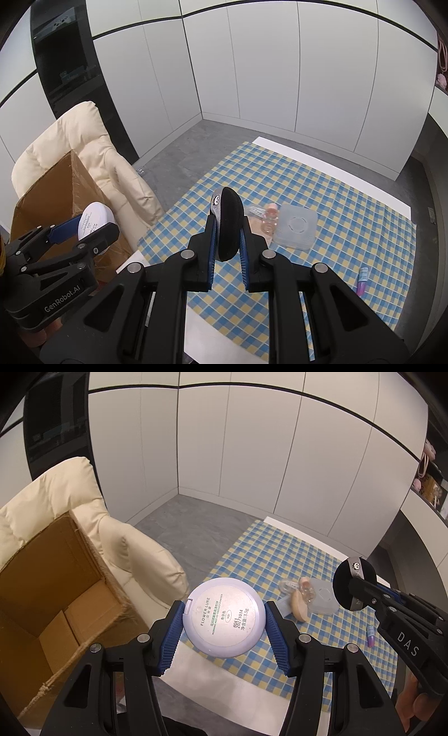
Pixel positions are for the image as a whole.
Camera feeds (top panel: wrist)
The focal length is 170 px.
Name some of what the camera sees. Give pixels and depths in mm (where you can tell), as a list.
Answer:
- small purple tube (362, 280)
- black powder puff (227, 224): 104 mm
- small clear bottle (269, 219)
- frosted plastic case (296, 227): 283 mm
- white table (321, 165): 415 mm
- checked blue-and-yellow cloth (350, 224): 289 mm

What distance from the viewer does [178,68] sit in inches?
45.24

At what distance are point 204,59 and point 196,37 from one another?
0.685ft

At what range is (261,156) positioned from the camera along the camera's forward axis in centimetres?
46.9

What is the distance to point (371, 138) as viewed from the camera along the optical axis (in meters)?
0.806

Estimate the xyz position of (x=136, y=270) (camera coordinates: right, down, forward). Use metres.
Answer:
(-0.038, 0.040, 0.058)

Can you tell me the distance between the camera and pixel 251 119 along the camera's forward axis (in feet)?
4.334

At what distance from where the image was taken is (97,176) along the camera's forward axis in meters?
0.530

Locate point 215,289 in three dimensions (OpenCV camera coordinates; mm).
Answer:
(-16, 194, 250)

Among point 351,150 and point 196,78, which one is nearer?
point 351,150

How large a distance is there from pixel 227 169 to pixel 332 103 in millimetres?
884

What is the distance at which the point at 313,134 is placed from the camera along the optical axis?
1.087m

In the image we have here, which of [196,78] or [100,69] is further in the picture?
[196,78]

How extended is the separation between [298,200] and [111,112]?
1124 mm

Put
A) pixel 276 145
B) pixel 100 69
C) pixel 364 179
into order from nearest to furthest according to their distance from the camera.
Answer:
pixel 276 145 < pixel 100 69 < pixel 364 179

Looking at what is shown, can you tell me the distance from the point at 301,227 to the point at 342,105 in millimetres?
950

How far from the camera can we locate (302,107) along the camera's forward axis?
1.001 metres

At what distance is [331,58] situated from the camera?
2.165 feet
